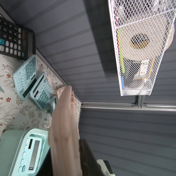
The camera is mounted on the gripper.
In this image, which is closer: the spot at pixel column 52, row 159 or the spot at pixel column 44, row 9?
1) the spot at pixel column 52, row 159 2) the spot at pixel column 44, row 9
1
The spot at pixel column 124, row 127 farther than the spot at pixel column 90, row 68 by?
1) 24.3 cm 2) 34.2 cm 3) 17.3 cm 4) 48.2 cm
1
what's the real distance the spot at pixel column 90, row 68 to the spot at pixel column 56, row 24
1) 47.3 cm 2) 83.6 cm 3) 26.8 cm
3
